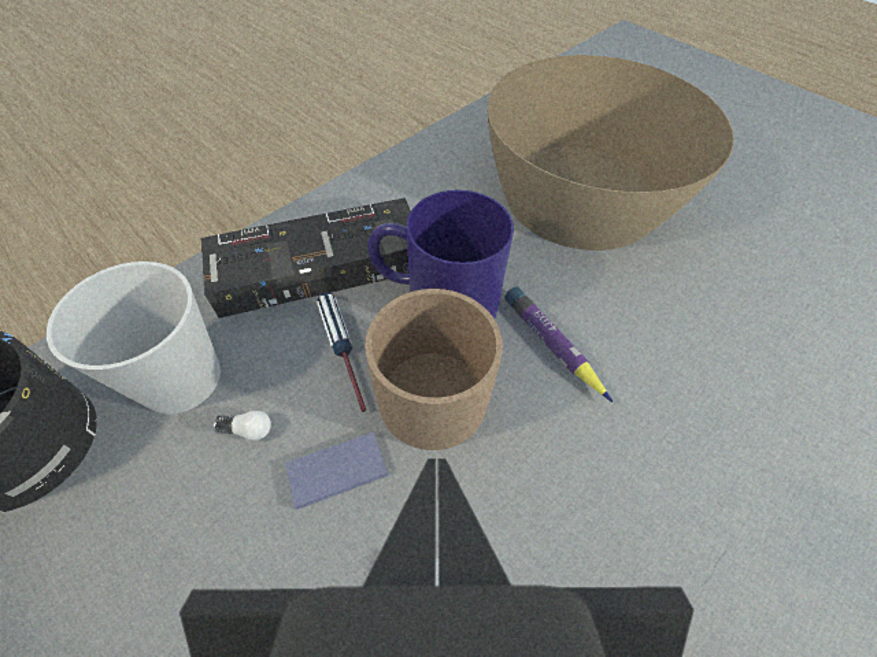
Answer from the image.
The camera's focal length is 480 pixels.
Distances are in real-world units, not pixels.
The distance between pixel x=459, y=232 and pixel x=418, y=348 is 11 centimeters.
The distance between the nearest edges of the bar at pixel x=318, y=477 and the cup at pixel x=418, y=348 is 1 centimeter.
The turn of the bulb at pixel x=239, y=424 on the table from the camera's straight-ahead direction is 89 degrees.
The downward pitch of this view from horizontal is 55 degrees.
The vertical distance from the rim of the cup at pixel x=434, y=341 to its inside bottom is 8 centimeters.
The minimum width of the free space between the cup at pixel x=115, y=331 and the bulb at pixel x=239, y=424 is 3 centimeters.
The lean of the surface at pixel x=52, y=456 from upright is 1 degree.
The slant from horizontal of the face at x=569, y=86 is 75 degrees.
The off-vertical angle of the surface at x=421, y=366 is 90 degrees.
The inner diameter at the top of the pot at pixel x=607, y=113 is 23 centimeters.
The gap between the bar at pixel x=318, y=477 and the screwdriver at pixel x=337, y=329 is 2 centimeters.
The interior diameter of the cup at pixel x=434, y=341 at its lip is 8 centimeters.
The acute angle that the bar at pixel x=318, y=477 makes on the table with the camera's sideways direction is 21 degrees.
